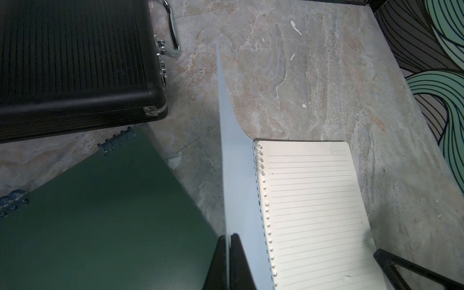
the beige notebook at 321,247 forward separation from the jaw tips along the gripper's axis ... 3 inches.
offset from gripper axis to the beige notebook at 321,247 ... 5 inches to the right; 5 inches down.
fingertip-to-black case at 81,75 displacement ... 6 inches to the left; 3 inches up; 5 inches forward.
